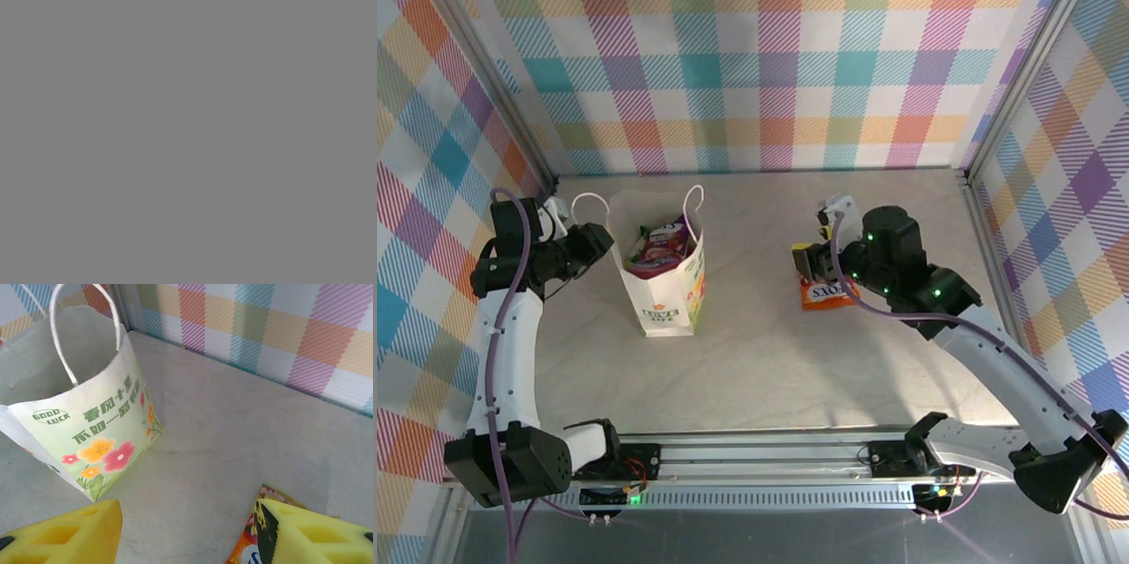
lateral correction for the paper bag near (100, 424) (centimeters; positive means right) = -11.4
